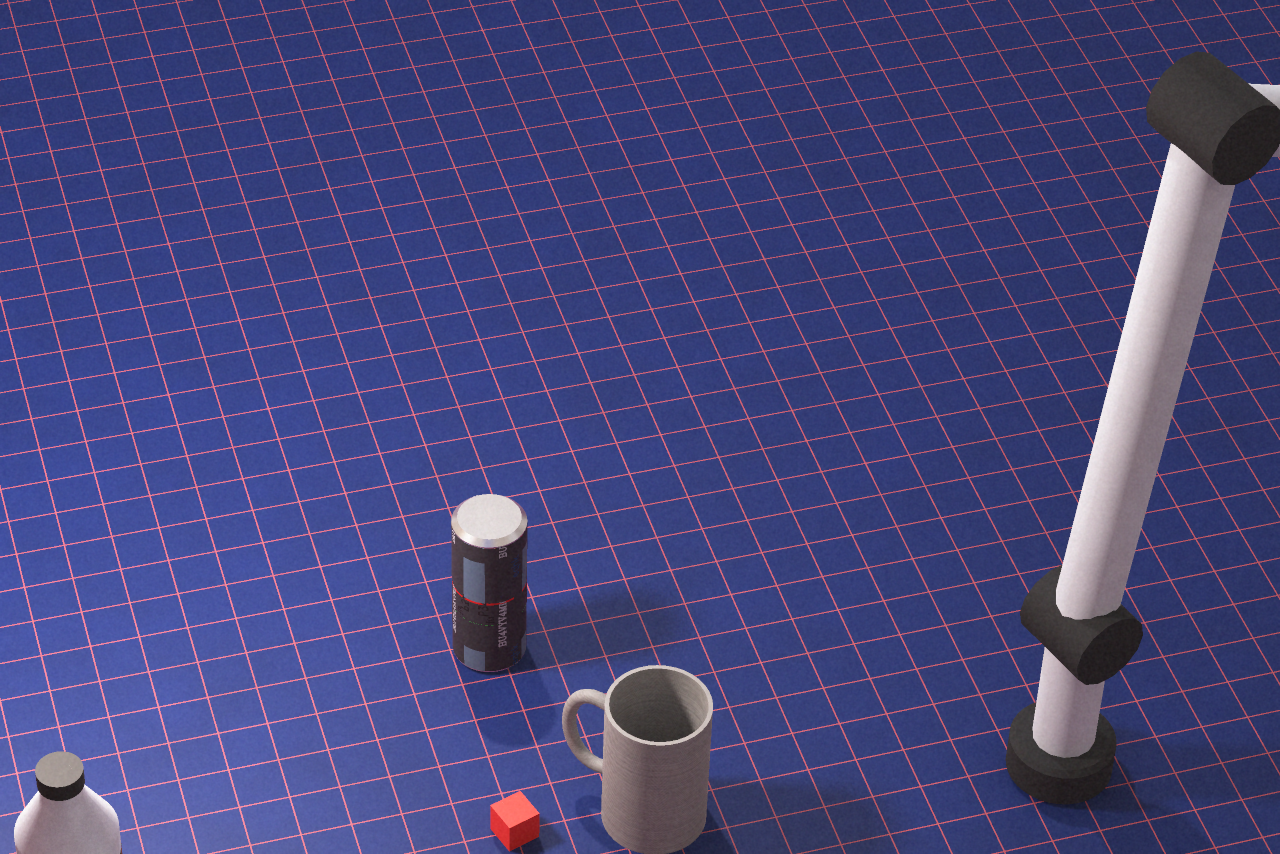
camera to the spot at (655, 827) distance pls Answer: 2.46 meters.
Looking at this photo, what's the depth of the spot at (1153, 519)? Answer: 2.74 meters.
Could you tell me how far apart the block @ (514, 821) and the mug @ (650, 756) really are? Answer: 0.12 meters.
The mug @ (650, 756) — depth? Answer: 2.41 meters.
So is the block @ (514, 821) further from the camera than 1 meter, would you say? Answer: Yep.
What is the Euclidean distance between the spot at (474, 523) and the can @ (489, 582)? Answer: 0.04 meters.
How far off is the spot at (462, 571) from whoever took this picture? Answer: 2.54 meters.
